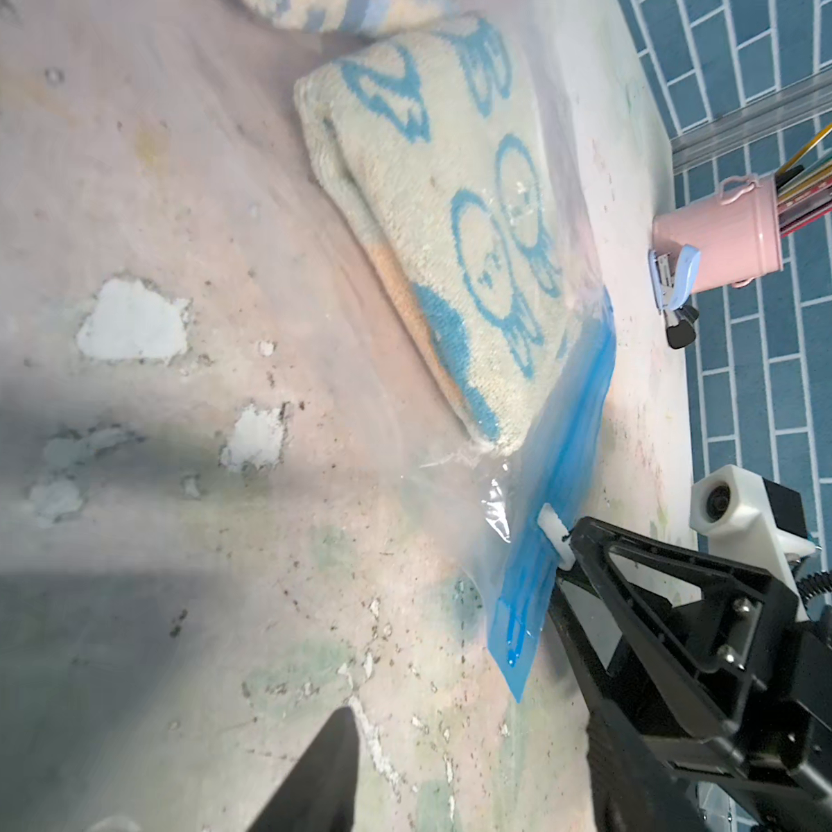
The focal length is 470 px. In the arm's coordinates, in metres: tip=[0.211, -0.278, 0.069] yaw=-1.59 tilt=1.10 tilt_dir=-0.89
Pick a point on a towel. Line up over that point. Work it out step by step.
Towel: pixel (417, 114)
Spot straight below the gripper: (297, 663)
Offset right in the picture ~ 0.015 m
Offset up in the picture ~ 0.154 m
Picture right, in the arm's axes = (cos(yaw), sin(yaw)) = (cos(-1.59), sin(-1.59)) = (-0.019, -1.000)
Picture up, in the arm's axes = (-sin(yaw), cos(yaw)) = (1.000, -0.019)
Move = offset right * picture right + offset up * picture up = 0.015 * (-0.019, -1.000) + 0.154 * (1.000, -0.019) = (0.154, -0.018) m
Goal = tip + move = (0.211, -0.278) + (0.154, -0.018) = (0.365, -0.296) m
Length of the move = sqrt(0.154**2 + (-0.018)**2) = 0.155 m
Lined up before the move (within 0.02 m)? 0.155 >= 0.02, so no
